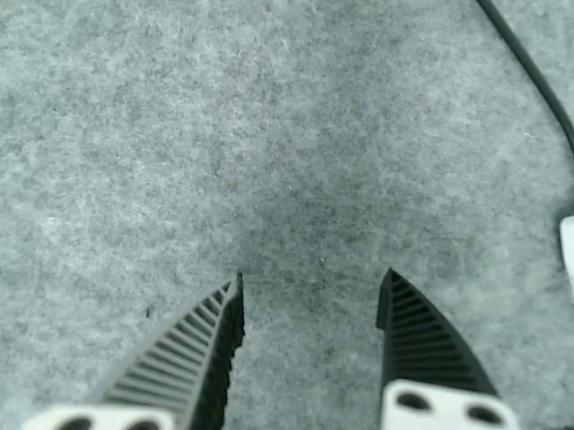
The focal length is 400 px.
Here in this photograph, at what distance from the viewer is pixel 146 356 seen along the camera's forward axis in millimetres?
86

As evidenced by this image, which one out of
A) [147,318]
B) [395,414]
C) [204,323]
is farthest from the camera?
[147,318]

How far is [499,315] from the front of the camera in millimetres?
167

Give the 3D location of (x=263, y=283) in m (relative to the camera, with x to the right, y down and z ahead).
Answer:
(-0.009, 0.027, 0.158)

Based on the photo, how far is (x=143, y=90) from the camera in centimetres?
15.8

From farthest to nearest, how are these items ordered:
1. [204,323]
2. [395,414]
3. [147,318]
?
[147,318] > [204,323] > [395,414]

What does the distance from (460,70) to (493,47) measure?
1.9cm

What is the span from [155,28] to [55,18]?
1.51 inches

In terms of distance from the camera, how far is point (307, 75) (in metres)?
0.165

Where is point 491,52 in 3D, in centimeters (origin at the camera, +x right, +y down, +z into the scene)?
(8.8, -7.0, 17.4)

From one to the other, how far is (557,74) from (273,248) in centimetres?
14.5

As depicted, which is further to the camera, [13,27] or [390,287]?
[13,27]

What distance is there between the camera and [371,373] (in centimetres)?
16.0

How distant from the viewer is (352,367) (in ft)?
0.523

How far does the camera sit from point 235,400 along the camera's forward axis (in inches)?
6.07

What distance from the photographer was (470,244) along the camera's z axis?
167mm

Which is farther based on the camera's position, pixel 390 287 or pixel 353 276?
pixel 353 276

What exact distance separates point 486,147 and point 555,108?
0.036 metres

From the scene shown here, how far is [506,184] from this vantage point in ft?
0.559

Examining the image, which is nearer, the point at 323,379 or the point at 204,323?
the point at 204,323

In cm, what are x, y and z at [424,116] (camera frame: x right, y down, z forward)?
(5.8, -4.1, 16.9)

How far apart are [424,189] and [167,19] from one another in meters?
0.124

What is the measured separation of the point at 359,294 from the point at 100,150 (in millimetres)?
115
